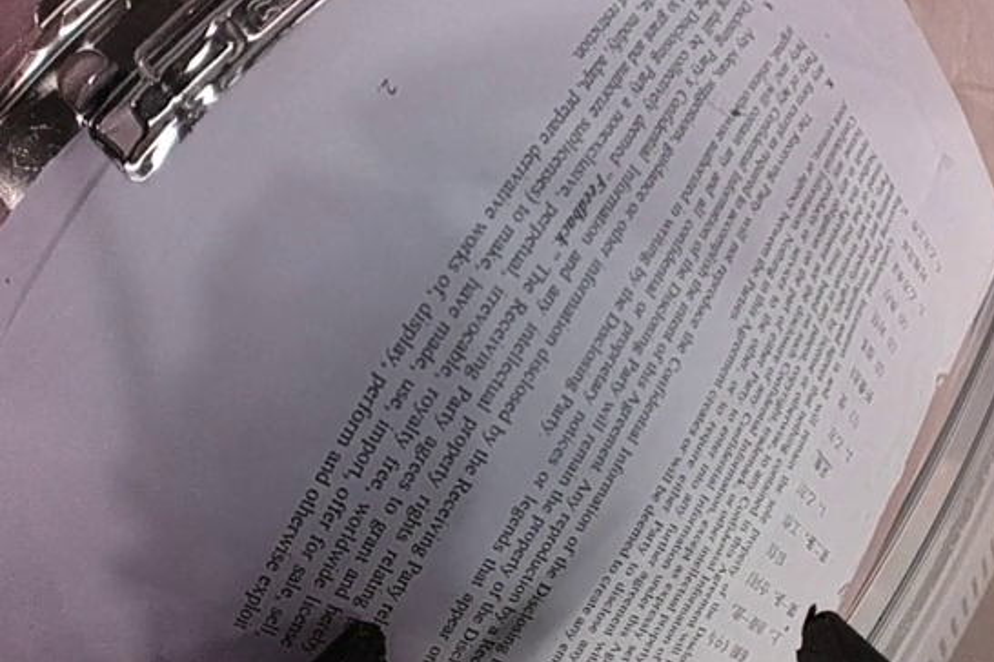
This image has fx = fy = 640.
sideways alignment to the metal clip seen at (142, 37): left by 6.3 centimeters
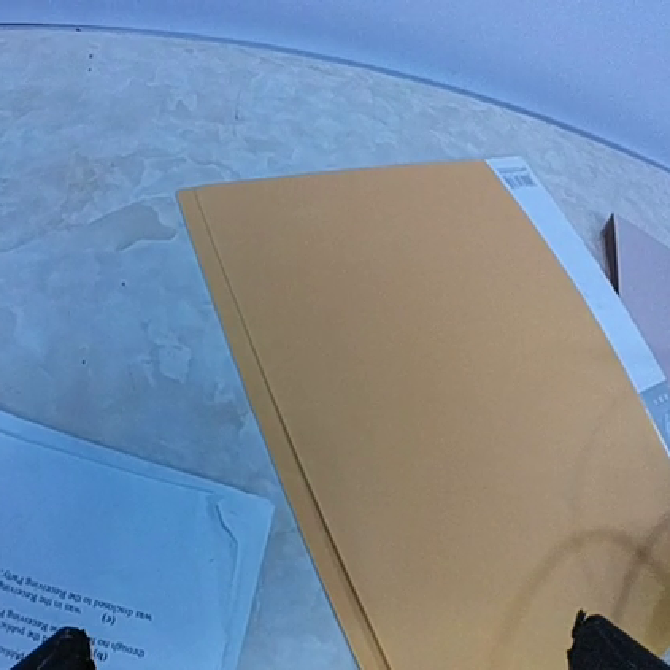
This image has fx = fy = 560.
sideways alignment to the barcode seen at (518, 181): right by 13.5 centimeters
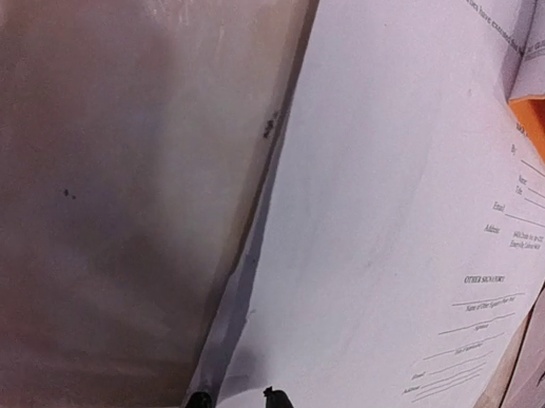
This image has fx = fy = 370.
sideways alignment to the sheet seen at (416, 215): right by 5.2 centimeters
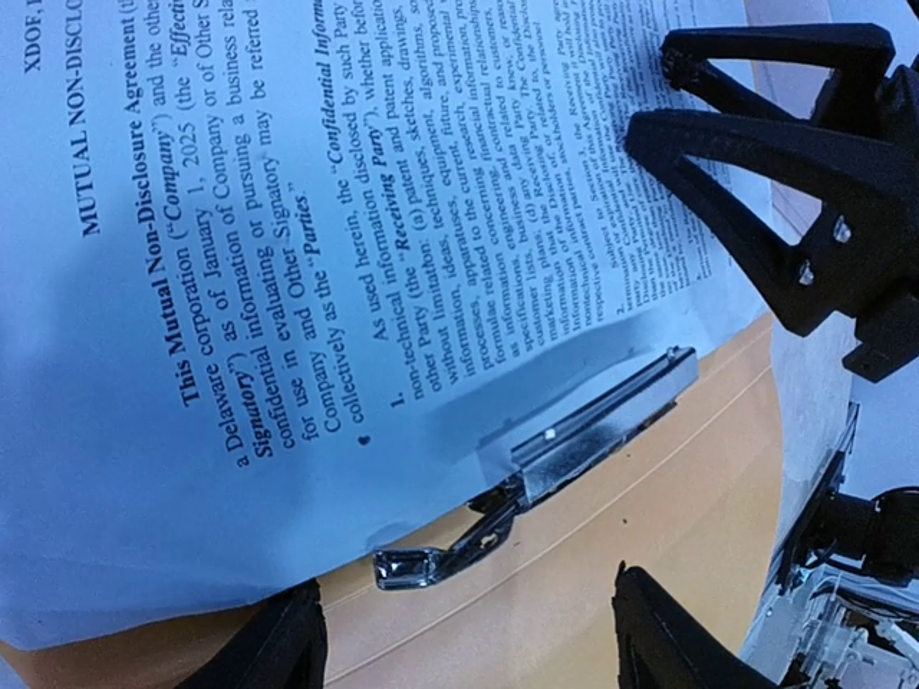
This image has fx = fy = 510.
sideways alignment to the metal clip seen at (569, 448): right by 2.4 centimeters
